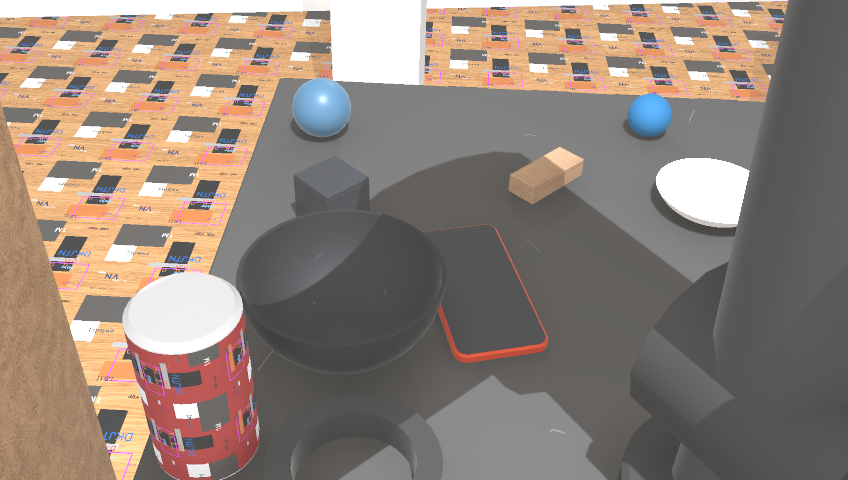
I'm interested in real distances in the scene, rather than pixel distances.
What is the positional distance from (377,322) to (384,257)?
0.169 feet

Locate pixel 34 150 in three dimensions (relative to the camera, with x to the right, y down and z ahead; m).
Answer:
(-1.089, -0.250, 2.445)

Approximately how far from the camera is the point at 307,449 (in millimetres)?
556

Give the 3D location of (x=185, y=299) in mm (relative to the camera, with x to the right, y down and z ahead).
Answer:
(-135, 34, 494)

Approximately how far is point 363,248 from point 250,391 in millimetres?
179

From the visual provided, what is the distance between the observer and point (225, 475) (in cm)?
53.9

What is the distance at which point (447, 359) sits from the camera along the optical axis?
0.631 metres

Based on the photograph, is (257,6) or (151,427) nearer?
(151,427)

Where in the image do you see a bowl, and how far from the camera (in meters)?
(704, 190), 0.802 meters

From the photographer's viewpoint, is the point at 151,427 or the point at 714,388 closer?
the point at 714,388

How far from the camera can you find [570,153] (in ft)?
2.677

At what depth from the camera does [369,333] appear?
0.644 metres

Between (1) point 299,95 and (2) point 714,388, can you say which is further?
(1) point 299,95

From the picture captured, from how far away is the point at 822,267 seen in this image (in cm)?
34.7

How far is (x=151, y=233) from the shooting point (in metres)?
2.171

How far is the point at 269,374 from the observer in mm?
615

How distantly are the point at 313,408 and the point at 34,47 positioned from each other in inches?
109.36

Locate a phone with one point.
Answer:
(484, 297)

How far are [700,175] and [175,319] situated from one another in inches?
20.65
